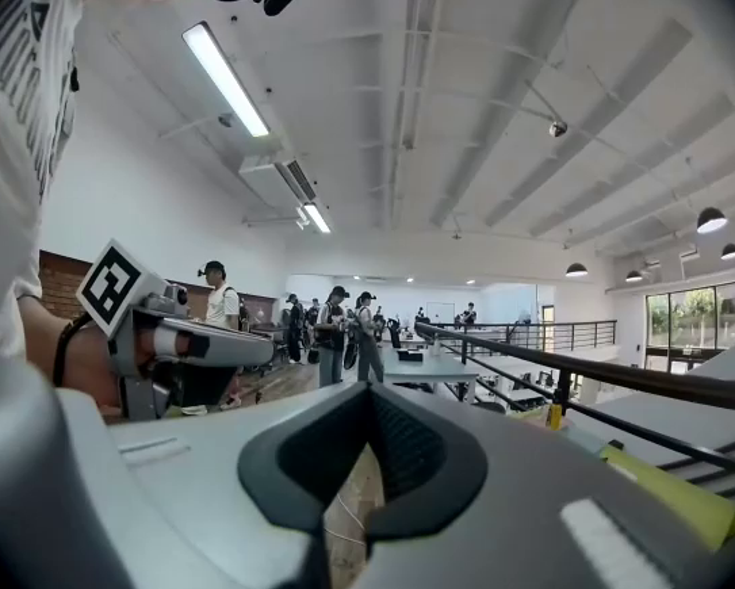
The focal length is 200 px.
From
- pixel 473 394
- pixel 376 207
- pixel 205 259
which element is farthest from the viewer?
pixel 376 207

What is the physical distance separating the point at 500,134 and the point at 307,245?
489.7 cm

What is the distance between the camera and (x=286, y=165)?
2.08 meters

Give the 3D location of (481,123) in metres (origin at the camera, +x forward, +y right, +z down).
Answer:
(1.993, 1.532, -2.268)

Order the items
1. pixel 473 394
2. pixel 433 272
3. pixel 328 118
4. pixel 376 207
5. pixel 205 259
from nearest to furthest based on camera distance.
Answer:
pixel 473 394
pixel 328 118
pixel 205 259
pixel 376 207
pixel 433 272

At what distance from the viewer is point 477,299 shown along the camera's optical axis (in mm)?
5640

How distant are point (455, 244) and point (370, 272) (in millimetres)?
2404

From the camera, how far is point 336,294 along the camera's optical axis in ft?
8.97

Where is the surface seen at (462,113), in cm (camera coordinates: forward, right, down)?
(188.4, 120.7, -228.4)

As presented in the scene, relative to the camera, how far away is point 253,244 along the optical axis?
410.4cm

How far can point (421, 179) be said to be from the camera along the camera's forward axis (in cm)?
335.6

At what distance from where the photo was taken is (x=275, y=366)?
4.14 m

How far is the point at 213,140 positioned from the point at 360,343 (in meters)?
3.77

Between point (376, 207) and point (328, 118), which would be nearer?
point (328, 118)

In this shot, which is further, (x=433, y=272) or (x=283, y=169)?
(x=433, y=272)

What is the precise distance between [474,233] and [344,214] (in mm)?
3442

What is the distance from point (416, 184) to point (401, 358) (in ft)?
10.39

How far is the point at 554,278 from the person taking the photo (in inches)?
186.28

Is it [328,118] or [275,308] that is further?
[275,308]

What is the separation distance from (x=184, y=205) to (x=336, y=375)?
3.40m

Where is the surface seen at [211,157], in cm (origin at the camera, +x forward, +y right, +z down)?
(220.4, -231.8, -197.6)

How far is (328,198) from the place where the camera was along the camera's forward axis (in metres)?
3.89

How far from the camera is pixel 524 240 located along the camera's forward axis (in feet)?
15.77
